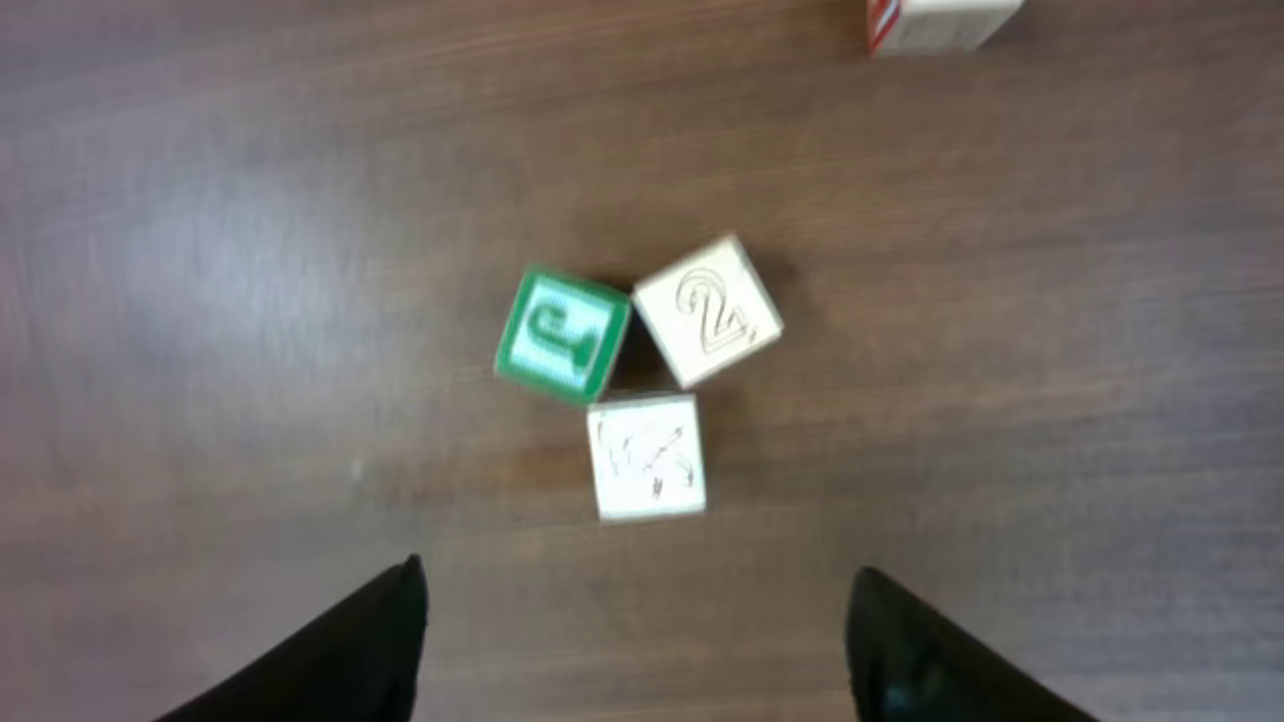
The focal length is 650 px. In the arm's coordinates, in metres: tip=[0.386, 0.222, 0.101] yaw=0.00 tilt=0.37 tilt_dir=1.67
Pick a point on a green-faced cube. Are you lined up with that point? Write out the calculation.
Green-faced cube: at (568, 319)
Spot straight below the gripper: (649, 470)
Error right in the picture ≈ -0.022 m
Error up in the picture ≈ 0.041 m
Picture right, in the arm's axes = (cos(yaw), sin(yaw)) = (cos(0.00), sin(0.00)) = (1.000, 0.000)
Picture up, in the arm's axes = (-sin(yaw), cos(yaw)) = (0.000, 1.000)
Move = error right * picture right + error up * picture up = -0.022 * (1.000, 0.000) + 0.041 * (0.000, 1.000) = (-0.022, 0.041) m
New position = tip + move = (0.386, 0.222) + (-0.022, 0.041) = (0.364, 0.263) m
Distance to move = sqrt((-0.022)^2 + 0.041^2) = 0.047 m
Lined up (within 0.02 m)? 0.047 >= 0.02, so no
